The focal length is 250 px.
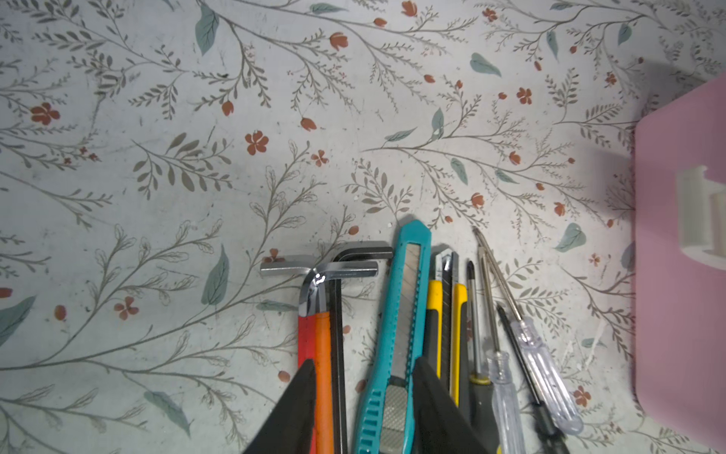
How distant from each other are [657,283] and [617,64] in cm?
20.8

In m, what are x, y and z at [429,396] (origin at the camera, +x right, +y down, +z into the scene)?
(0.019, 0.046, 0.074)

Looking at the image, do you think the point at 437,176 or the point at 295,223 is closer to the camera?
the point at 295,223

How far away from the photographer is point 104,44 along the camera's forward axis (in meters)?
0.175

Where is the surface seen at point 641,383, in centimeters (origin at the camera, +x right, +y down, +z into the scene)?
(21.7, 11.4, 19.8)

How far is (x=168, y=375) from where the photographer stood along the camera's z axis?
5.93 inches

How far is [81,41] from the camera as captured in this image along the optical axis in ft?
0.566

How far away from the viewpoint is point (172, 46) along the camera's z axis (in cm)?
18.3

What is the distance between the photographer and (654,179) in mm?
216

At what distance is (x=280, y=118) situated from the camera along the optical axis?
188 mm

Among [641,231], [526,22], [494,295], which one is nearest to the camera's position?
[494,295]

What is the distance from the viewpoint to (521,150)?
22.2 centimetres

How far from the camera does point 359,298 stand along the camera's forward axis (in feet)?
0.582

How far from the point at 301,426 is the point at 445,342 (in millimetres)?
125

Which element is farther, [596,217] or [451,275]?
[596,217]

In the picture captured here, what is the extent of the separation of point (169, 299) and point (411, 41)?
0.850 feet

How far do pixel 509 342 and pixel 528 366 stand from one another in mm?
18

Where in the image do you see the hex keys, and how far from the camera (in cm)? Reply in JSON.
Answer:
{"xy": [326, 334], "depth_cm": 16.0}
